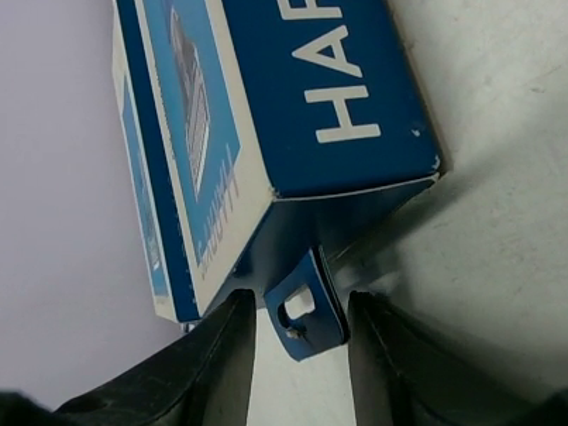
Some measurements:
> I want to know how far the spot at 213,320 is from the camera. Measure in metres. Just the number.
0.118
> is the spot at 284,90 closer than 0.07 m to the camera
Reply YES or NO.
NO
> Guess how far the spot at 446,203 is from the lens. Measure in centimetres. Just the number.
10.9
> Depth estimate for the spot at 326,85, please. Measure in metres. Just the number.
0.101
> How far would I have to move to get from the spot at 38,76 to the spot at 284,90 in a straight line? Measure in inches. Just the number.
26.6
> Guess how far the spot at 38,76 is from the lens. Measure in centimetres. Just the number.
68.7
